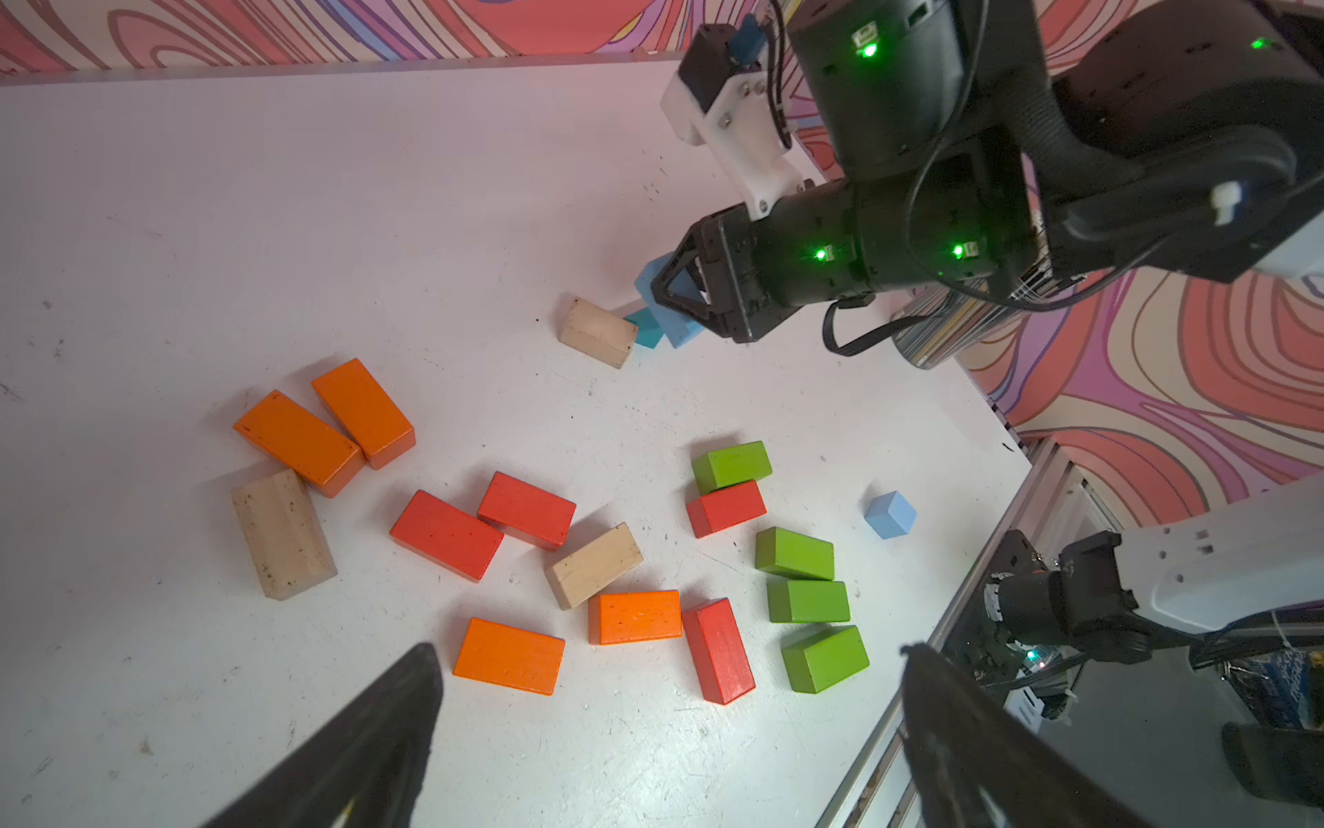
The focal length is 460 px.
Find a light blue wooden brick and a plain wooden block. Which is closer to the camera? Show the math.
Light blue wooden brick: at (889, 513), depth ≈ 44.1 cm
Plain wooden block: at (273, 504), depth ≈ 25.5 cm
Compare the depths: 25.5 < 44.1
Closer: plain wooden block
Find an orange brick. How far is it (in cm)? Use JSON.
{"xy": [283, 429], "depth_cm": 27.1}
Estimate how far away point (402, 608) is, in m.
0.285
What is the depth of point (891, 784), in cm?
36.9
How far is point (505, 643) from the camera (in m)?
0.276
